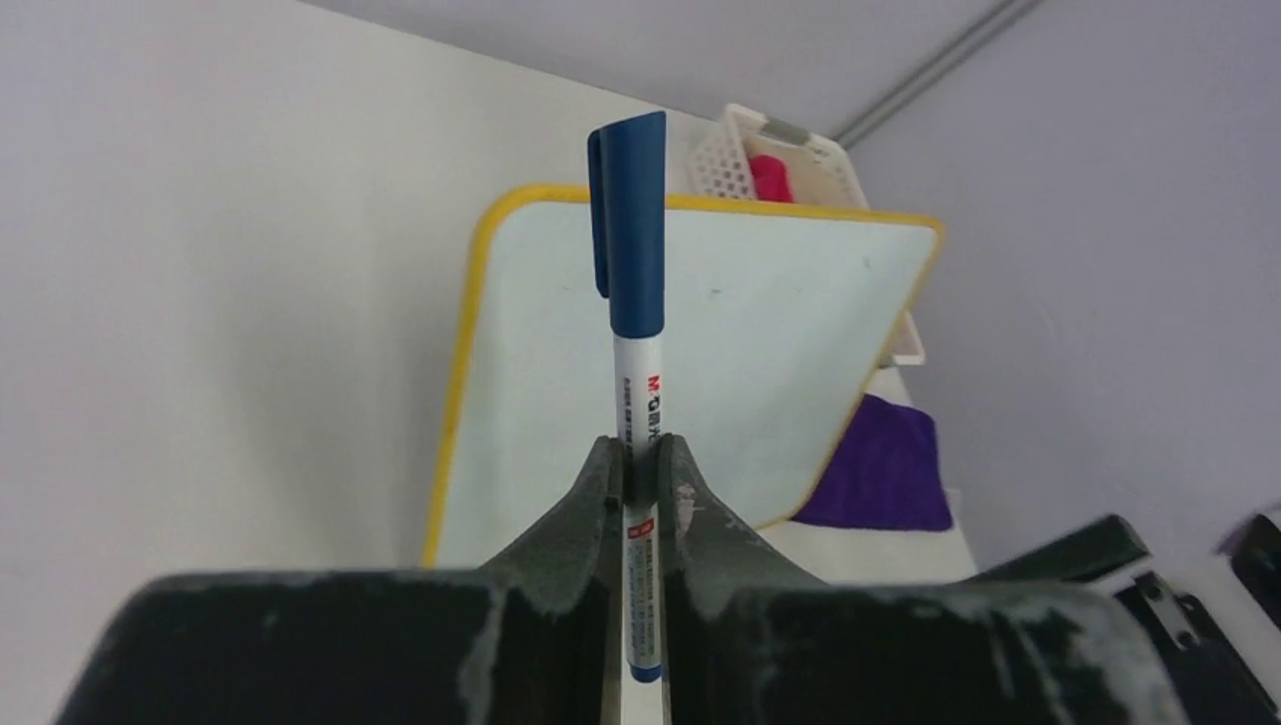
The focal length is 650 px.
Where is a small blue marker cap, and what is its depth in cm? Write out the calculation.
Pixel: (624, 144)
Endpoints: (626, 120), (626, 337)
Span in the image = 337 - 120 = 217 px
True span ≈ 4.0 cm
Depth = focal length * true span / span in the image = 650 * 4.0 / 217 = 12.0 cm
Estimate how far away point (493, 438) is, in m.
0.302
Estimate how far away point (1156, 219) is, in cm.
68.3
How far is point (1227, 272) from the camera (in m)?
0.643
